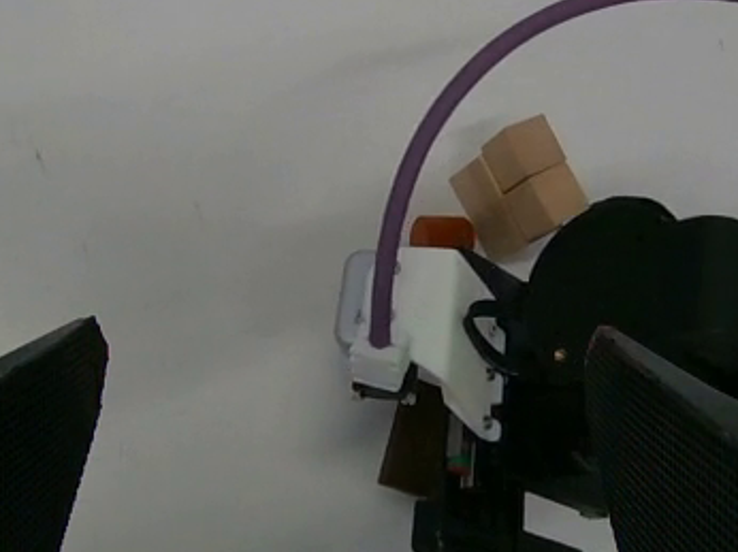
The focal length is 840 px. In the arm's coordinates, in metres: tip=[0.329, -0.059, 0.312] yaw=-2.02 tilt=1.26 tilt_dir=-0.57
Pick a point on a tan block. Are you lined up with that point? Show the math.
Tan block: at (525, 148)
Spot straight below the gripper: (162, 470)
Error right in the picture ≈ 0.173 m
Error up in the picture ≈ 0.175 m
Picture right, in the arm's axes = (cos(yaw), sin(yaw)) = (cos(-2.02), sin(-2.02)) = (-0.434, -0.901)
Picture up, in the arm's axes = (-sin(yaw), cos(yaw)) = (0.901, -0.434)
Move = error right * picture right + error up * picture up = 0.173 * (-0.434, -0.901) + 0.175 * (0.901, -0.434) = (0.083, -0.232) m
Goal = tip + move = (0.329, -0.059) + (0.083, -0.232) = (0.412, -0.291) m
Length of the move = sqrt(0.083^2 + (-0.232)^2) = 0.246 m
Lined up (within 0.02 m)? 0.246 >= 0.02, so no
